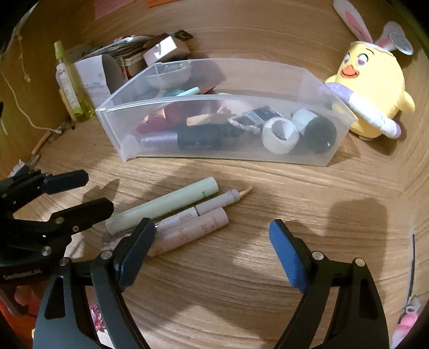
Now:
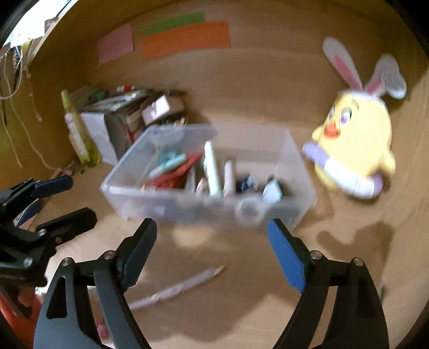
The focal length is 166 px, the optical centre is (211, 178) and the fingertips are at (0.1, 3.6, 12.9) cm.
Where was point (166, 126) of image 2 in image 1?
[172, 63]
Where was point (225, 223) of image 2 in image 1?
[249, 151]
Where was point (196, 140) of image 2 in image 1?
[206, 74]
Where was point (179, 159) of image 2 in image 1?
[187, 92]
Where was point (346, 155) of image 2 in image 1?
[368, 92]
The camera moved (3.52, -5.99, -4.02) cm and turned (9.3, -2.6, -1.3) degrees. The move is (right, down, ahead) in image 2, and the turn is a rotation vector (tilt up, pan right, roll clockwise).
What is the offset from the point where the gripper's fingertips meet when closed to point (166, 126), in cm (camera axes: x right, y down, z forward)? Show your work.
Match in image 1: (172, 63)
Lens distortion: too large to triangulate
Depth ≈ 33.2 cm
Right of the camera ≈ -9.5 cm
Down from the camera ≈ -11.2 cm
From the fingertips = (right, down, depth) - fingertips = (-9.5, -11.2, 33.2) - (0.1, 3.6, 12.9) = (-9.6, -14.8, 20.3) cm
Between the fingers? no
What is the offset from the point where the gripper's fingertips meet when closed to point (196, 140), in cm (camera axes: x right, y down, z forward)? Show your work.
Match in image 1: (206, 74)
Lens distortion: too large to triangulate
Depth ≈ 29.6 cm
Right of the camera ≈ -2.7 cm
Down from the camera ≈ -7.0 cm
From the fingertips = (right, down, depth) - fingertips = (-2.7, -7.0, 29.6) - (0.1, 3.6, 12.9) = (-2.8, -10.6, 16.7) cm
Between the fingers? no
